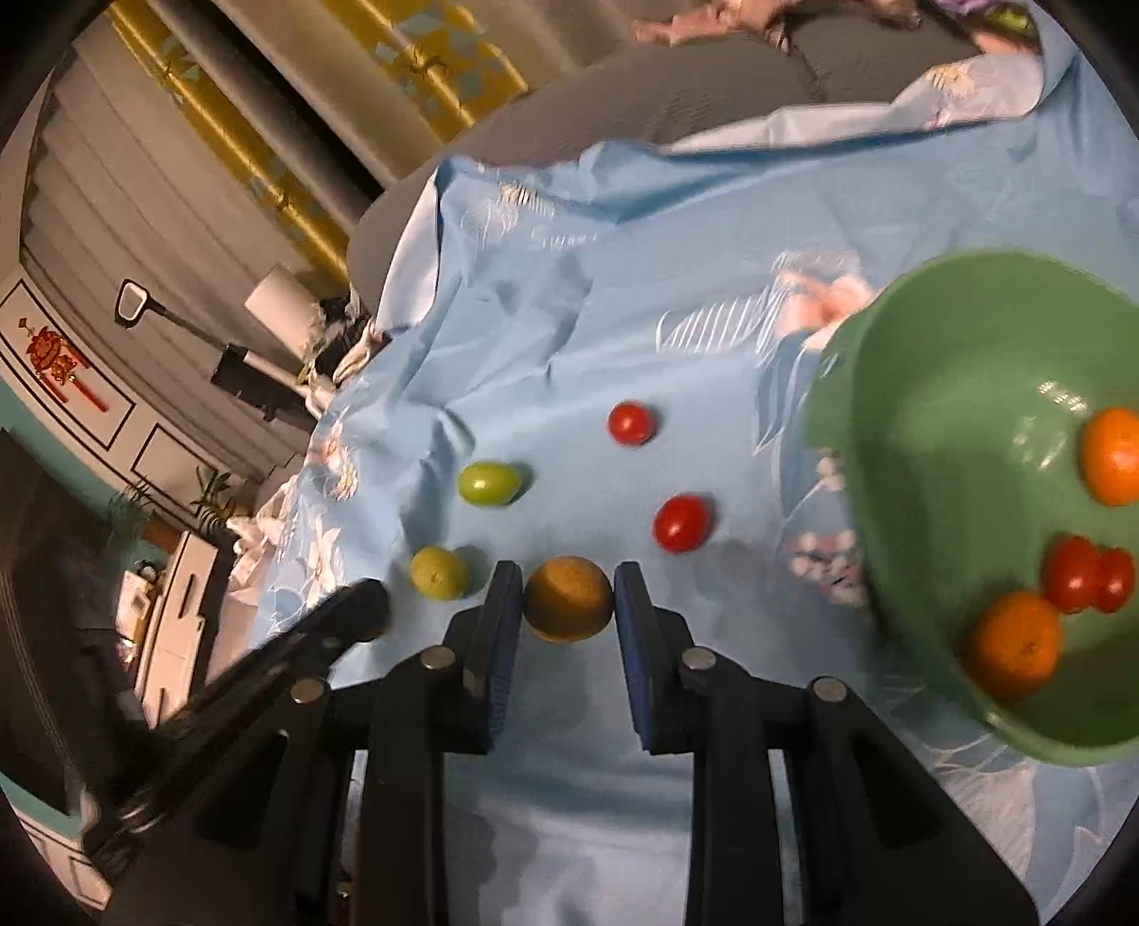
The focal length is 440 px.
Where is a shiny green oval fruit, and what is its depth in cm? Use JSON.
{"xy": [484, 484], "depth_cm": 28.1}
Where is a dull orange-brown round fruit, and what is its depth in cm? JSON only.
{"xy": [567, 605], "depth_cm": 11.3}
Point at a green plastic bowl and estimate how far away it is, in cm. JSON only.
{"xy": [943, 518], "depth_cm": 13.7}
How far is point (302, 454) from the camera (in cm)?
177.1
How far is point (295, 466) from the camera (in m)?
1.747
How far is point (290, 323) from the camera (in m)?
0.978
